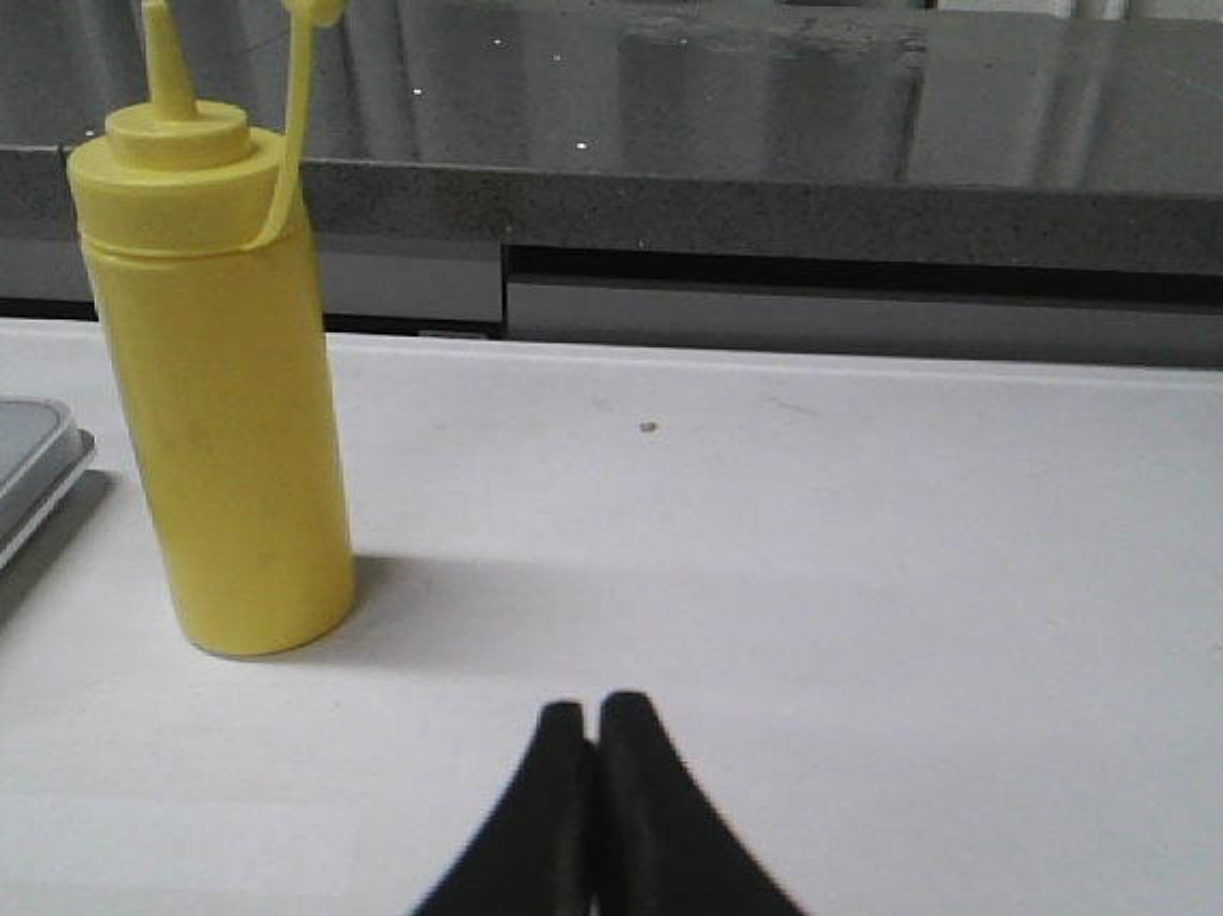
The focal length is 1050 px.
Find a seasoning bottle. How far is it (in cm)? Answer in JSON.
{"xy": [222, 387], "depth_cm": 30.4}
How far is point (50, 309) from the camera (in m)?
0.606
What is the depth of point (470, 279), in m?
0.578
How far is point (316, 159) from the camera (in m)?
0.543
